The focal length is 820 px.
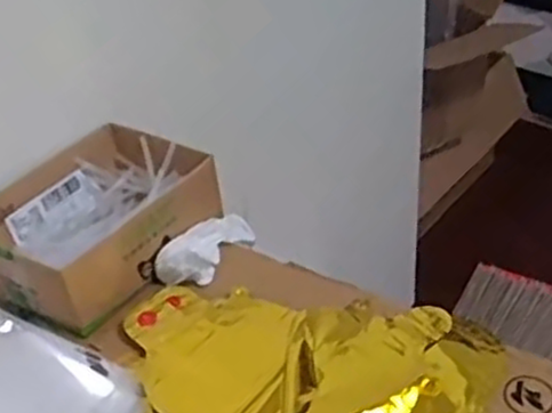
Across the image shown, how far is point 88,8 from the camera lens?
1.386 m

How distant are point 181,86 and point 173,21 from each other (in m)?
0.116

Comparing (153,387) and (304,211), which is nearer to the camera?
(153,387)

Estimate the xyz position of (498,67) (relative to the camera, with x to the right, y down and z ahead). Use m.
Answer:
(0.525, -0.328, 1.901)

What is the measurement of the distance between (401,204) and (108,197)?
0.851 meters

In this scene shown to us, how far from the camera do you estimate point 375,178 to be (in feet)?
4.983

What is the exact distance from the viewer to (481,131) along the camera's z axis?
188.5cm

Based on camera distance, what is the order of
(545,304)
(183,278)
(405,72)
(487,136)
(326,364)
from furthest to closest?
(487,136), (405,72), (545,304), (183,278), (326,364)

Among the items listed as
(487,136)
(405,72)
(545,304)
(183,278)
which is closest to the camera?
(183,278)

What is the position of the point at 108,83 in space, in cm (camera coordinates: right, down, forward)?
(-28.3, -20.9, 145.4)

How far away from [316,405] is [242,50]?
94.5 centimetres

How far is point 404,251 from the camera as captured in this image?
1581 millimetres

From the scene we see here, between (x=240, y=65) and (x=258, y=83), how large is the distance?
0.148 feet

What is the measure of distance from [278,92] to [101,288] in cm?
83.9

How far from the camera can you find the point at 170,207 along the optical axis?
715 mm

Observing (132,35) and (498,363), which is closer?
(498,363)

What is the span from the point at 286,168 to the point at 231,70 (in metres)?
0.203

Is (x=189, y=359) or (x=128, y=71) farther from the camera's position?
(x=128, y=71)

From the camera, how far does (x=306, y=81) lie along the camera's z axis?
144.1 centimetres

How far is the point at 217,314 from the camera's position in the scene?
2.211 feet

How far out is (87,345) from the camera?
0.655 metres

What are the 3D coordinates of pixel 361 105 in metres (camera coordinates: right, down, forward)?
(0.152, -0.178, 1.444)

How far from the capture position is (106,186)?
0.797m
